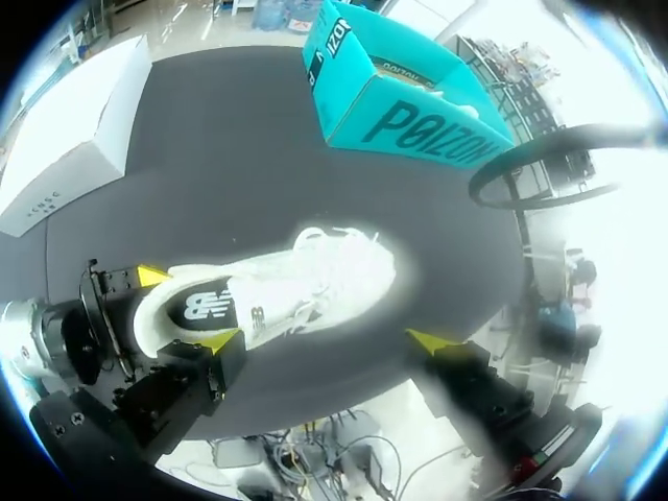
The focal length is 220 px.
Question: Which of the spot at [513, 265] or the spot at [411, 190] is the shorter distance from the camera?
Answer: spot at [411, 190]

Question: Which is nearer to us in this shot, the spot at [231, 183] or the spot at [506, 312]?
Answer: spot at [231, 183]

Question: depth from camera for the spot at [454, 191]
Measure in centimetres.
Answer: 41.1

